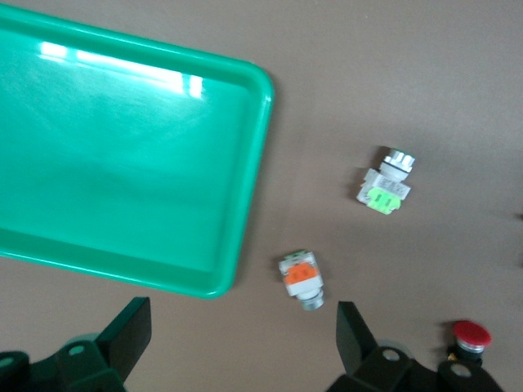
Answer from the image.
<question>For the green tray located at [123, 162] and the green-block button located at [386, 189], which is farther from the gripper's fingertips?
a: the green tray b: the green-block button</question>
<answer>a</answer>
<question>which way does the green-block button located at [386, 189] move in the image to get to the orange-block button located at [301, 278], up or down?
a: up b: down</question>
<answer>b</answer>
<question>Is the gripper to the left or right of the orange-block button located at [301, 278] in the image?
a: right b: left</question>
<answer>b</answer>
